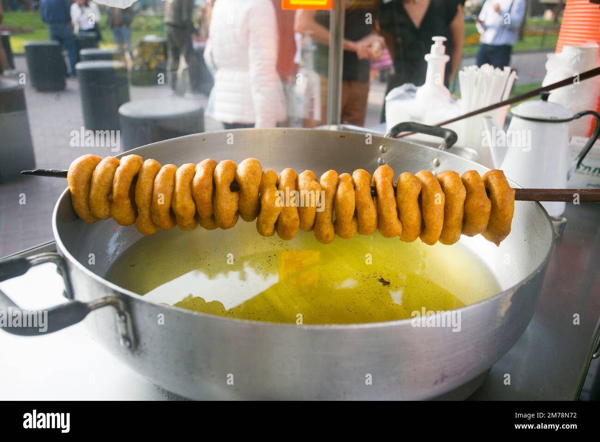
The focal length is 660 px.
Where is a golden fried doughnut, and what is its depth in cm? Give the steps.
Position in the image: (499, 206)
Edge pixels: (498, 170), (499, 245)
Span in pixels = √((499 - 498)² + (245 - 170)²) = 75 px
Real span ≈ 8.9 cm
Depth = focal length · real span / span in pixels = 660 · 8.9 / 75 = 78.3 cm
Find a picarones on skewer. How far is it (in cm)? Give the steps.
Position in the image: (271, 211)
Edge pixels: (70, 187), (511, 208)
Span in pixels = √((511 - 70)² + (208 - 187)²) = 441 px
Real span ≈ 53.1 cm
Depth = focal length · real span / span in pixels = 660 · 53.1 / 441 = 79.5 cm
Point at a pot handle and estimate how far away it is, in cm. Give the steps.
Position in the image: (426, 130)
Edge pixels: (392, 127), (458, 138)
Span in pixels = √((458 - 392)² + (138 - 127)²) = 67 px
Real span ≈ 10.3 cm
Depth = focal length · real span / span in pixels = 660 · 10.3 / 67 = 101.5 cm
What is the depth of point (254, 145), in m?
1.098
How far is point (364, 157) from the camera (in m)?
1.108
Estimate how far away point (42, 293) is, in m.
0.878
